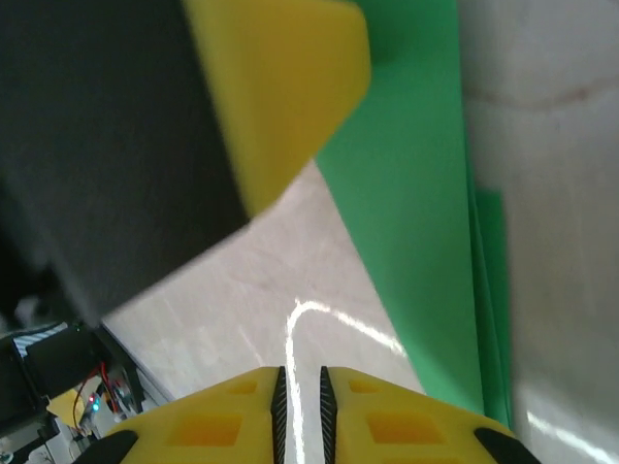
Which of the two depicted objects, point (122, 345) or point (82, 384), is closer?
point (122, 345)

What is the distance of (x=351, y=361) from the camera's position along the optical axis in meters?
0.134

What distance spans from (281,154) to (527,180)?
1.86 inches

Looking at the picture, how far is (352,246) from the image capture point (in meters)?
0.115

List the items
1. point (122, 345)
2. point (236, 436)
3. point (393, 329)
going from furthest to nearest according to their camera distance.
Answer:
point (122, 345)
point (393, 329)
point (236, 436)

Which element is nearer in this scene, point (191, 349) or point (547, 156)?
point (547, 156)

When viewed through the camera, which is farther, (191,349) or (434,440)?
(191,349)

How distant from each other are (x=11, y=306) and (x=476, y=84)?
0.091m

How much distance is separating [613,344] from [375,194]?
5.6 cm

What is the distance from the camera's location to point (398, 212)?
0.099 metres

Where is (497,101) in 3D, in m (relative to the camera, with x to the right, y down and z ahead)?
(0.034, -0.024, 0.075)

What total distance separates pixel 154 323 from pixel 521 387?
0.247 meters

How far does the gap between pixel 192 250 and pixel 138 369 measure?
364 mm

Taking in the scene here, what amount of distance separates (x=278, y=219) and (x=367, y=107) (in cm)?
5.4

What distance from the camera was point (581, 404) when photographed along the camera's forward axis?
0.084 m

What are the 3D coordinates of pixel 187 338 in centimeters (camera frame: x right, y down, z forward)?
(-7.4, 6.4, 24.1)

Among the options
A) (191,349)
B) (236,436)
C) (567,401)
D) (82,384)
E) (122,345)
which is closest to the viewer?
(236,436)

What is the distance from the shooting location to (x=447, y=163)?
0.280 feet

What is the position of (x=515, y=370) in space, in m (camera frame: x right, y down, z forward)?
(0.046, 0.031, 0.092)

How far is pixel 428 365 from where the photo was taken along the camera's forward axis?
0.109 meters

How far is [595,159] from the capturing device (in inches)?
2.67

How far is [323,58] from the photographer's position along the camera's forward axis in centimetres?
6.5

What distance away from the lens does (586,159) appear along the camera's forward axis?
0.225 ft
